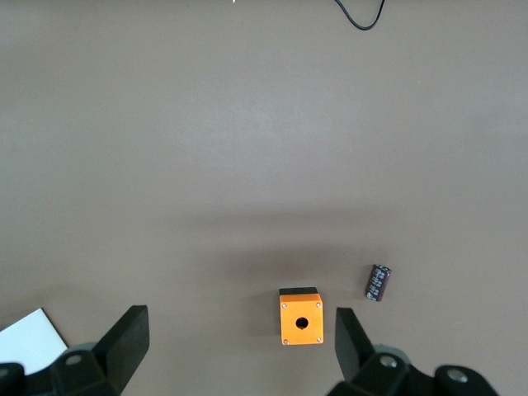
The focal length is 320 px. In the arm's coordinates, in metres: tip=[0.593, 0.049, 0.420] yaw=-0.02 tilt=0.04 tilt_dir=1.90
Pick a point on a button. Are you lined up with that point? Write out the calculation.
Button: pixel (302, 318)
Spot straight below the gripper: (261, 212)
Error right in the picture ≈ 0.071 m
Error up in the picture ≈ -0.186 m
Picture right, in the arm's axes = (cos(yaw), sin(yaw)) = (cos(-0.02), sin(-0.02)) = (1.000, -0.020)
Picture up, in the arm's axes = (-sin(yaw), cos(yaw)) = (0.020, 1.000)
Move = error right × picture right + error up × picture up = 0.071 × (1.000, -0.020) + (-0.186) × (0.020, 1.000) = (0.067, -0.187) m
Goal = tip + move = (0.593, 0.049) + (0.067, -0.187) = (0.660, -0.138) m
Distance to move = √(0.067² + (-0.187)²) = 0.199 m
Lined up (within 0.02 m)? 0.199 ≥ 0.02, so no
